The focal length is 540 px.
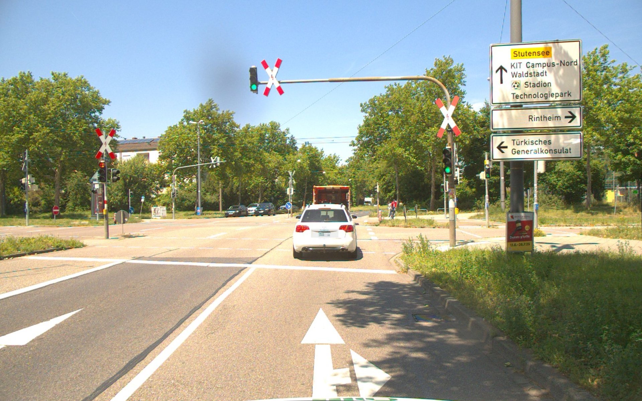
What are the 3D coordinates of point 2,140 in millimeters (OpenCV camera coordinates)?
(-34661, -5812, 57783)

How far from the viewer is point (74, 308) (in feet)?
25.9

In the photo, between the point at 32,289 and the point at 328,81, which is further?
the point at 328,81

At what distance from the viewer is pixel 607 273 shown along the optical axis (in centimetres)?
979

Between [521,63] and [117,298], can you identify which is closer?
[117,298]

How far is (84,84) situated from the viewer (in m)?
62.4

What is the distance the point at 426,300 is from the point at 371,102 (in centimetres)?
5588

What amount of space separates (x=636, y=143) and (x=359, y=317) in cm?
5129

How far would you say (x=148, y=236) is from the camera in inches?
935

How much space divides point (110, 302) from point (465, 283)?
5653 millimetres

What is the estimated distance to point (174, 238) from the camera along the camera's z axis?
72.6 feet

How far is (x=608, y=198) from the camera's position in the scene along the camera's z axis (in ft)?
181

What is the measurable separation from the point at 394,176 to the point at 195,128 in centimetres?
2670

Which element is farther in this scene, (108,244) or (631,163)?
(631,163)

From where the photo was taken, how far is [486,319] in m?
6.54

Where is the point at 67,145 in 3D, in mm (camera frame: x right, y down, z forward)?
(-28380, -5371, 59253)

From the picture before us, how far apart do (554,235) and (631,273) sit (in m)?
10.5

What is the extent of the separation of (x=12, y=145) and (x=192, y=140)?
19.3 m

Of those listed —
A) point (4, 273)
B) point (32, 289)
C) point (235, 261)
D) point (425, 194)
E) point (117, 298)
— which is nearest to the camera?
point (117, 298)

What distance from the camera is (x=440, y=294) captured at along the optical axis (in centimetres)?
865

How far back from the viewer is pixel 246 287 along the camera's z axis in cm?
958

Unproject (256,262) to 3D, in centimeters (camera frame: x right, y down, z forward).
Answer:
(-178, 159, 1374)

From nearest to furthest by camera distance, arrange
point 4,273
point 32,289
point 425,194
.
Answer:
point 32,289
point 4,273
point 425,194
